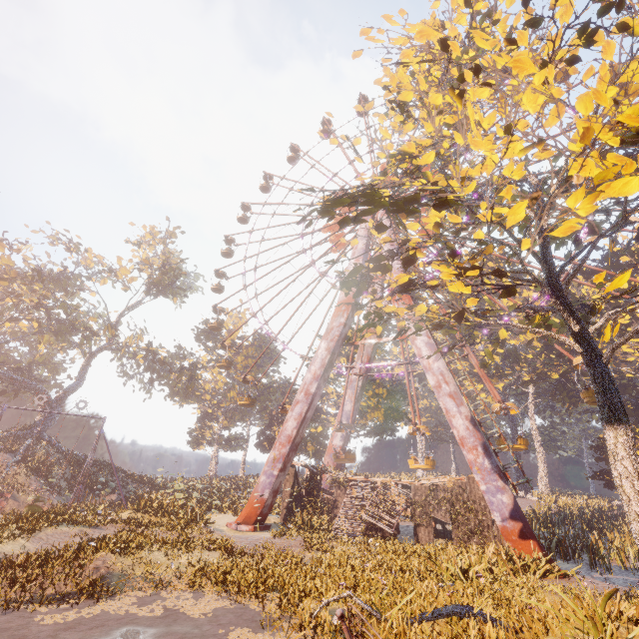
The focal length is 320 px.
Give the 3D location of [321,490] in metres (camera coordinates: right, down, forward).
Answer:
(0.17, 11.88, 22.17)

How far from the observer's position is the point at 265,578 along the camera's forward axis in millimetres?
10867

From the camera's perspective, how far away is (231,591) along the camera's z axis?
10.0 m

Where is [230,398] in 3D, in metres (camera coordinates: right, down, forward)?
(-15.46, 13.73, 55.28)

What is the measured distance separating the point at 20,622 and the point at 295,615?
20.9 ft

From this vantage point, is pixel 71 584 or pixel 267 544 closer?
pixel 71 584

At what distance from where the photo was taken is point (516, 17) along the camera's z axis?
9.65 metres

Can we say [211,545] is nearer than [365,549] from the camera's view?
Yes

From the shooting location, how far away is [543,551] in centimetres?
1323

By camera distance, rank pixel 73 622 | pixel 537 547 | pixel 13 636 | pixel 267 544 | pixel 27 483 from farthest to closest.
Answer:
pixel 27 483, pixel 267 544, pixel 537 547, pixel 73 622, pixel 13 636

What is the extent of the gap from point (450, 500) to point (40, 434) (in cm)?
3963

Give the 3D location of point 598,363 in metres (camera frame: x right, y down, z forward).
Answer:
(6.97, 1.11, 7.98)

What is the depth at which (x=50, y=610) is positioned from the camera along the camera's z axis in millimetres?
7977

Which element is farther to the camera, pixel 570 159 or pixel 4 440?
pixel 4 440

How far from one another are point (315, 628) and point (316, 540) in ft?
27.3

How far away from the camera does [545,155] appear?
5.84 meters

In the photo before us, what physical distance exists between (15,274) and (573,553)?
50.2 meters

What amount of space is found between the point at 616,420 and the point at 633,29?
336 inches

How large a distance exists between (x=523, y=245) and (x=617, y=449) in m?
5.04

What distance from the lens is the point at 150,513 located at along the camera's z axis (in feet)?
64.2

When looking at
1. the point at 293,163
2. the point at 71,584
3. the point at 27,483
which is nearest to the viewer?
the point at 71,584

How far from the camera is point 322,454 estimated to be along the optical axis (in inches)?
1811

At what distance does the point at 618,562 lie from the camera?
651 inches
